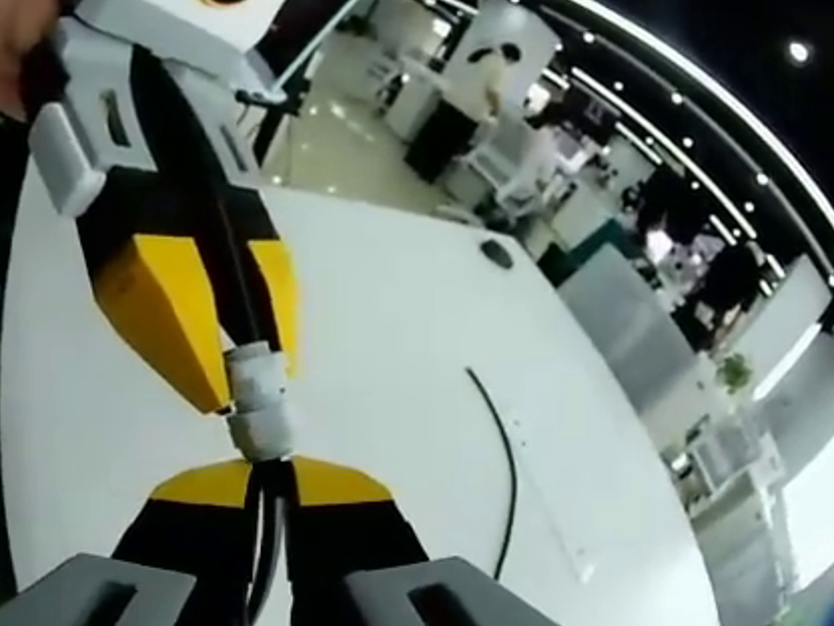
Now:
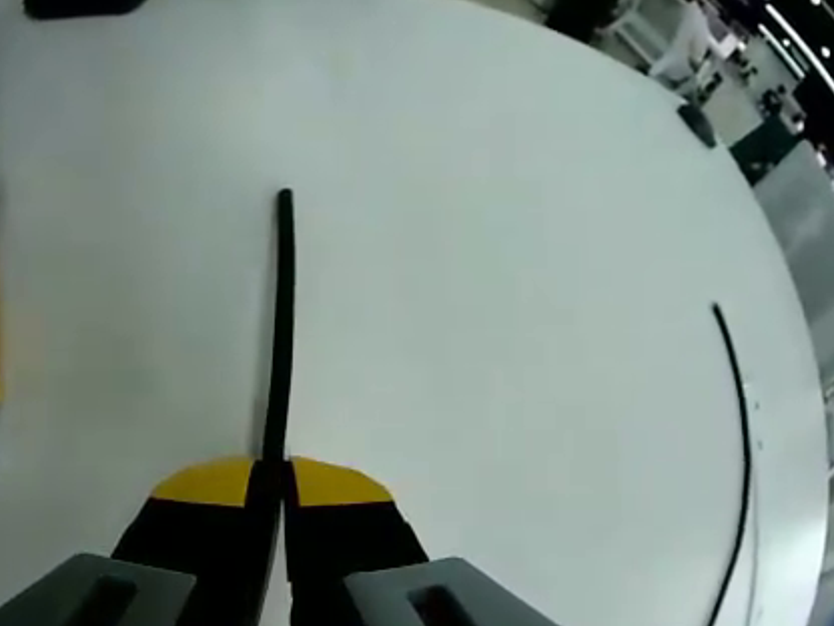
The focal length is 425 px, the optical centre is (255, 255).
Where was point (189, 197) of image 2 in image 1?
hidden
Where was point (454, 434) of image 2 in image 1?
[298, 410]
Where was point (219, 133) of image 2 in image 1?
hidden
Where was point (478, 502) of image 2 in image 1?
[312, 435]
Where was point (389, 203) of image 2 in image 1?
hidden
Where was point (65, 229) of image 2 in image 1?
hidden
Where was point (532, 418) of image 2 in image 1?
[332, 408]
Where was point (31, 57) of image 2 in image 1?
hidden
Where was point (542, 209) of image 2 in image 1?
[340, 326]
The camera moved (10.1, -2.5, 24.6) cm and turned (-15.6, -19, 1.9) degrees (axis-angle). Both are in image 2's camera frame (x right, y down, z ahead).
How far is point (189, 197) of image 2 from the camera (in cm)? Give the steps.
Match in image 1: hidden, so can't triangulate
Depth ≈ 17.1 cm
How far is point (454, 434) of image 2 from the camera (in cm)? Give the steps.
Match in image 1: (298, 410)
Lens distortion: too large to triangulate
Depth ≈ 13.2 cm
